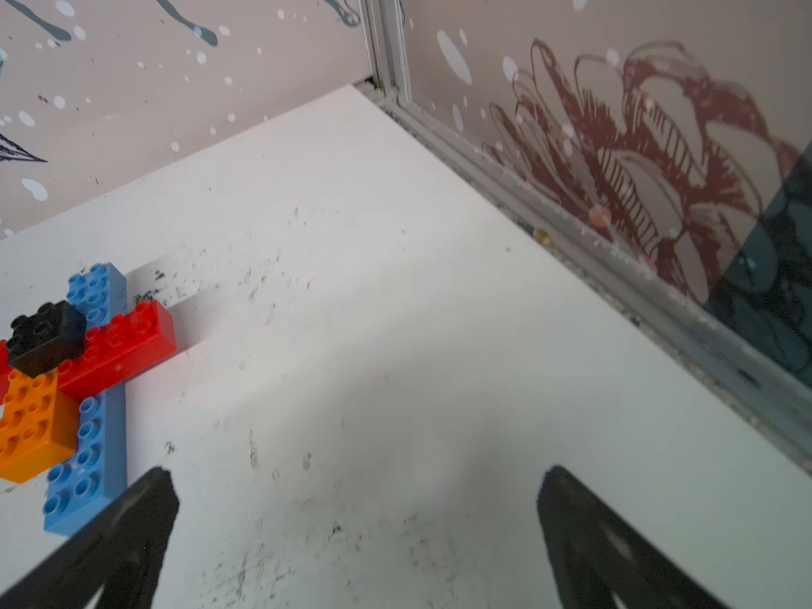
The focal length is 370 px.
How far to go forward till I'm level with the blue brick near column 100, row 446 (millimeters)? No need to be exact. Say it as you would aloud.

eighty-three millimetres

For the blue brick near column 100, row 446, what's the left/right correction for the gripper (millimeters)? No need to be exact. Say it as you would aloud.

left by one hundred forty-five millimetres

